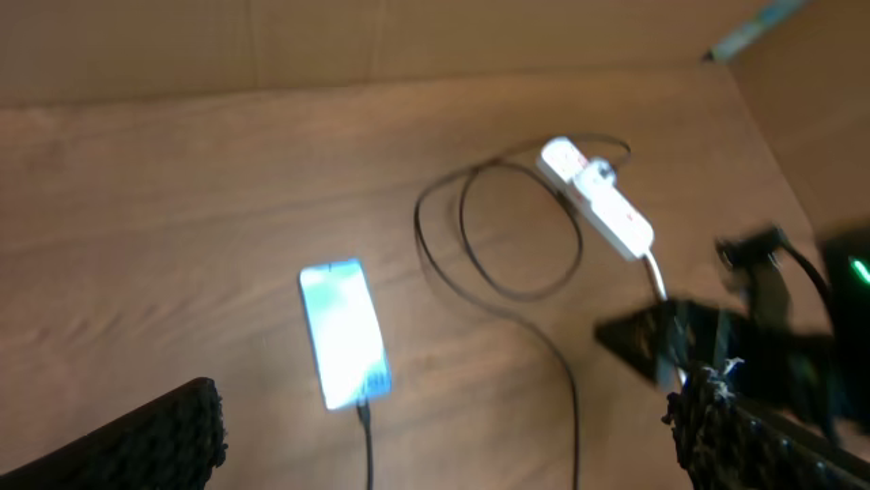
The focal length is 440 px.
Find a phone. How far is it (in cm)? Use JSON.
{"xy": [355, 374], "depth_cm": 49.2}
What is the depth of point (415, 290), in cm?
54.9
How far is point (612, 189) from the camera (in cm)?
65.5
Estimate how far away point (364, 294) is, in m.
0.522
